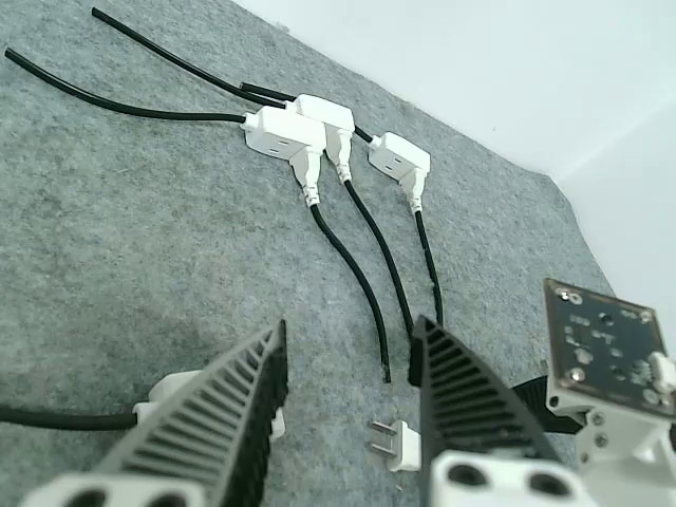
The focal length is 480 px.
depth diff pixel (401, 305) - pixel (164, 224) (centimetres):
8.6
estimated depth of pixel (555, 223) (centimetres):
65.5
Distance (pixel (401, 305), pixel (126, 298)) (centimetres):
18.3
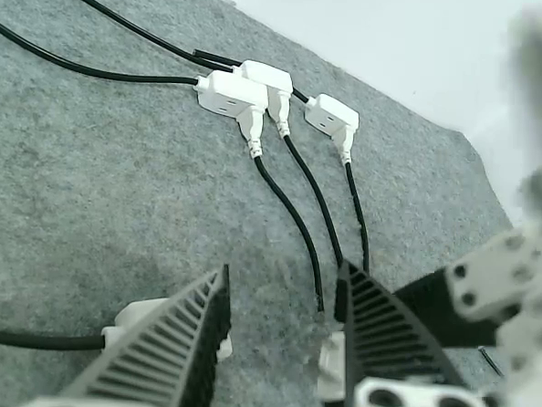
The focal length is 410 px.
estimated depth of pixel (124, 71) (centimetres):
28.9
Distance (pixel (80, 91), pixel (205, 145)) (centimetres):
8.7
